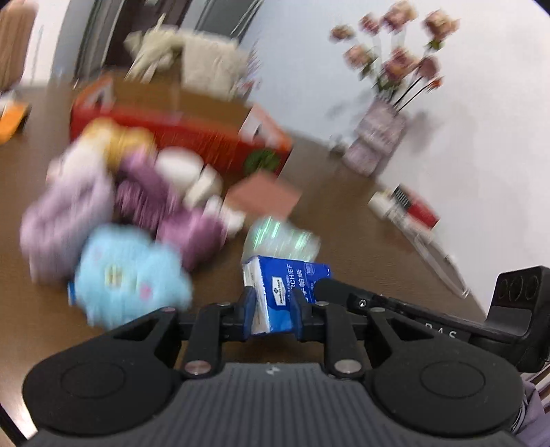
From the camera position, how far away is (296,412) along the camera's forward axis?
4.4cm

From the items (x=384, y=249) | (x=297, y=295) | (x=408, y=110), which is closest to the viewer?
(x=297, y=295)

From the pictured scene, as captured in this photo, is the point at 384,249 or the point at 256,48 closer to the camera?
the point at 384,249

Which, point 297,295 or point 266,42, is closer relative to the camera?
point 297,295

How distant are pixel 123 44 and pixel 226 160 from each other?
4615 mm

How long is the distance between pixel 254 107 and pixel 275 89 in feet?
3.85

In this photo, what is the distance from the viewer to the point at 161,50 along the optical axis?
81.6 centimetres

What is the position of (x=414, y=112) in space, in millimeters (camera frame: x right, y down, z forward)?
(442, -368, 663)

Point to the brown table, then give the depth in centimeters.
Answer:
(343, 220), 43.7 centimeters

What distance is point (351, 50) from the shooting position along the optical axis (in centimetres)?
56.8

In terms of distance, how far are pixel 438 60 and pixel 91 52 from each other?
4.11 meters

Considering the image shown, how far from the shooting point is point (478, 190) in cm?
49.0

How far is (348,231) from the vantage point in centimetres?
41.1

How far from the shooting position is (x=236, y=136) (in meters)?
0.33

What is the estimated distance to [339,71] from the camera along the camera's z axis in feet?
3.21

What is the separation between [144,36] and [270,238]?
1.15 metres

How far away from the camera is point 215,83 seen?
3.212 feet

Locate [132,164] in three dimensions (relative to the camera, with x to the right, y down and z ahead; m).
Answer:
(-0.119, -0.055, 0.188)
